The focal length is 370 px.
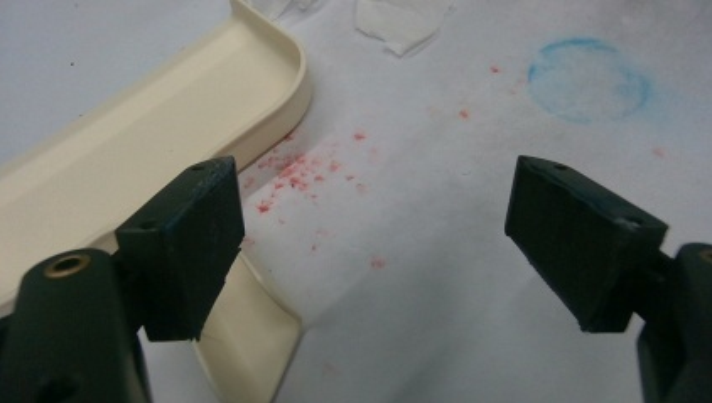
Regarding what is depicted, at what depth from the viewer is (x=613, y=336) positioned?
107mm

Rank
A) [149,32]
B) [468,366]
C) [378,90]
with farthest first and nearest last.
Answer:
1. [149,32]
2. [378,90]
3. [468,366]

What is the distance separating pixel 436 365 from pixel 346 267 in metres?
0.043

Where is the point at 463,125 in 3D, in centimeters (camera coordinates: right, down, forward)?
(4.5, -3.2, 15.3)

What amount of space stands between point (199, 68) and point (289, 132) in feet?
0.252

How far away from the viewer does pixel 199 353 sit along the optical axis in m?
0.126

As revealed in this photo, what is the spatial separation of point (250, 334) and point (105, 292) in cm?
7.1

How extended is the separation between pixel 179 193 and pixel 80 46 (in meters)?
0.235

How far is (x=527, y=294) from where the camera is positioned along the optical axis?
0.117 m

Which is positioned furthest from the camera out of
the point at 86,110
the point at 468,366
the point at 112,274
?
the point at 86,110

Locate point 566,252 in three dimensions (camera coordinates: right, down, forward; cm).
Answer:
(4.6, 1.1, 8.0)

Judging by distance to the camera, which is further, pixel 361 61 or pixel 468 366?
pixel 361 61

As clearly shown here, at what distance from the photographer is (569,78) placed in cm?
15.5

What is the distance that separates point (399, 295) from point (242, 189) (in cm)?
8.0

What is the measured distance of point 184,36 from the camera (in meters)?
0.222

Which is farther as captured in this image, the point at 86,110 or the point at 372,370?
the point at 86,110

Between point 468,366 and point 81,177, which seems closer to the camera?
point 468,366

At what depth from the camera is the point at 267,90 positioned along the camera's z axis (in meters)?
0.183

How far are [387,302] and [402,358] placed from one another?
1.8 cm

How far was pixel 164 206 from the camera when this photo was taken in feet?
0.249

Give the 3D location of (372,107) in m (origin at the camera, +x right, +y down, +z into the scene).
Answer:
(0.007, -0.043, 0.167)

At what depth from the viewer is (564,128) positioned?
144mm

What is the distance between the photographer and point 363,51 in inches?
7.34
